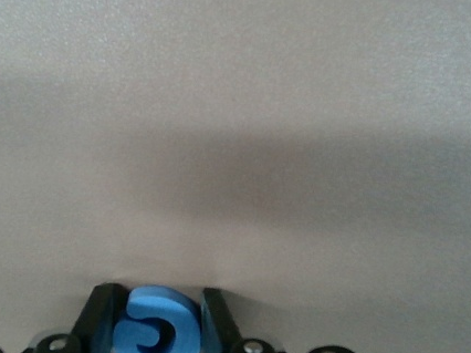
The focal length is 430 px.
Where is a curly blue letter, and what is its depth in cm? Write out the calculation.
Pixel: (156, 334)
Edge pixels: (122, 317), (199, 351)
Apparent size = √((199 - 122)² + (351 - 317)²) = 84 px
True size ≈ 2.9 cm
Distance from the camera = focal length × true size / apparent size = 430 × 2.9 / 84 = 14.8 cm
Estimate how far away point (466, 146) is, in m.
0.138
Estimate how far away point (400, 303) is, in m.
0.149
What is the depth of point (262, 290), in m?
0.152
